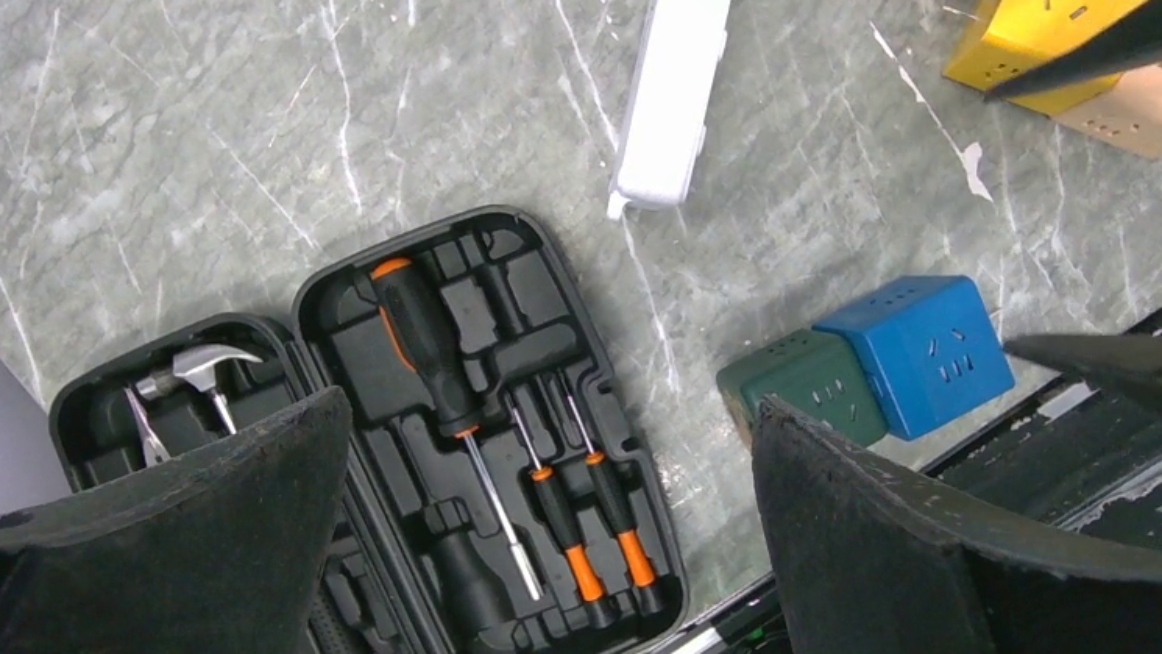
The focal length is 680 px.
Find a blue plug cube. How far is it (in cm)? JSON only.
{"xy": [917, 330], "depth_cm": 30.6}
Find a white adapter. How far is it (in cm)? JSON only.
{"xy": [683, 42], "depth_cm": 28.1}
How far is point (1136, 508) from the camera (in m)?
0.371
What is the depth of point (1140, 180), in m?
0.355
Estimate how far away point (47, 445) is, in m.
0.405
